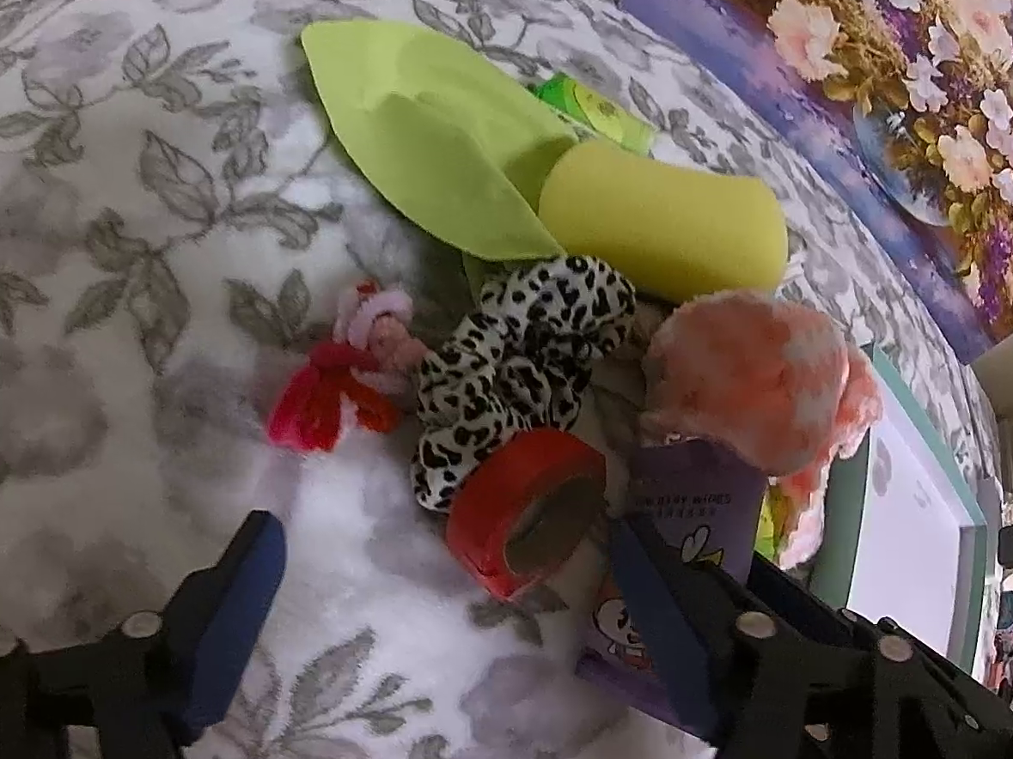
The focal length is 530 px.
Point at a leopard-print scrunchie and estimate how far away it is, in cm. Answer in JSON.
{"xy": [515, 367], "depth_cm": 16.2}
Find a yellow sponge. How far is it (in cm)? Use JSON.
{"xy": [682, 231], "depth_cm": 17.5}
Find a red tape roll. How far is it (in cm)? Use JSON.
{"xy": [529, 502], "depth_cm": 13.6}
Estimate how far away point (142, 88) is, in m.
0.187
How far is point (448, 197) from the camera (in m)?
0.189
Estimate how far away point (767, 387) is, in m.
0.130
